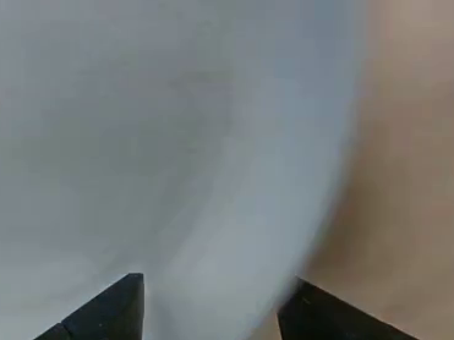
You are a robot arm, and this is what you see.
Does the pale plate seen at (x=31, y=159) lie on the left-hand or right-hand side of the gripper? Answer: left
From the fingertips, how far forward (along the gripper axis) is the pale plate seen at (x=31, y=159) in m? Answer: 0.016 metres
